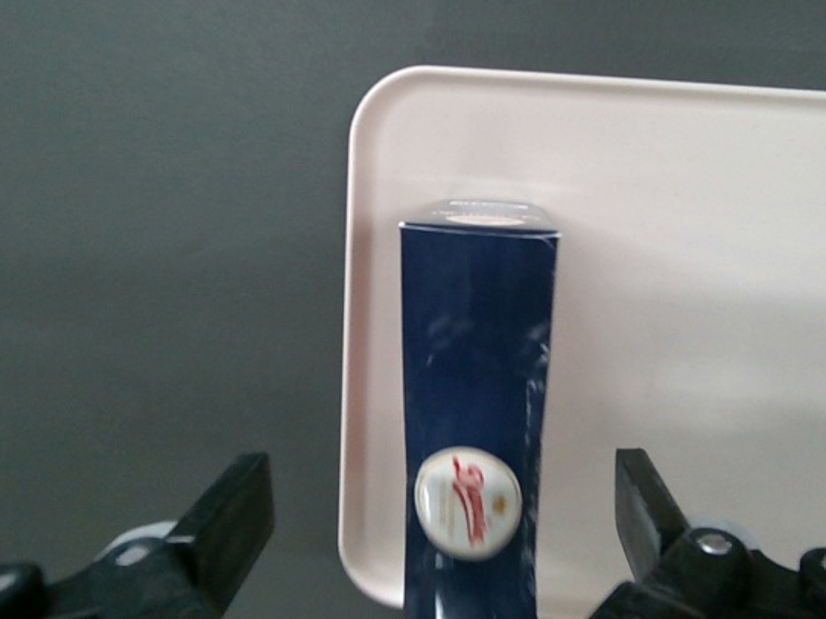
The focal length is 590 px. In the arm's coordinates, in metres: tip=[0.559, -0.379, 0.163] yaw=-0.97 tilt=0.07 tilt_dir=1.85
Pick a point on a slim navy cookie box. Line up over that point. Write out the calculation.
Slim navy cookie box: at (478, 405)
Going straight down, the gripper lands at: (460, 373)
Offset right in the image ≈ 0.007 m
Offset up in the image ≈ -0.013 m
Image right, in the arm's axes = (cos(yaw), sin(yaw)) = (cos(-0.97), sin(-0.97)) = (0.565, -0.825)
Image up, in the arm's axes = (-sin(yaw), cos(yaw)) = (0.825, 0.565)
Move = offset right * image right + offset up * image up = 0.007 * (0.565, -0.825) + (-0.013) * (0.825, 0.565) = (-0.007, -0.013) m
New position = tip + move = (0.559, -0.379) + (-0.007, -0.013) = (0.552, -0.392) m
Distance to move = sqrt((-0.007)^2 + (-0.013)^2) = 0.015 m
Lined up before moving (within 0.02 m)? 0.015 < 0.02, so yes
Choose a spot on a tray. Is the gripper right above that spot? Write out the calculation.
Tray: at (720, 239)
Going straight down, the gripper lands at: (460, 373)
Offset right in the image ≈ 0.123 m
Offset up in the image ≈ 0.043 m
Image right, in the arm's axes = (cos(yaw), sin(yaw)) = (cos(-0.97), sin(-0.97)) = (0.565, -0.825)
Image up, in the arm's axes = (-sin(yaw), cos(yaw)) = (0.825, 0.565)
Move = offset right * image right + offset up * image up = 0.123 * (0.565, -0.825) + 0.043 * (0.825, 0.565) = (0.105, -0.077) m
New position = tip + move = (0.559, -0.379) + (0.105, -0.077) = (0.664, -0.456) m
Distance to move = sqrt(0.105^2 + (-0.077)^2) = 0.130 m
Lined up (within 0.02 m)? 0.130 >= 0.02, so no
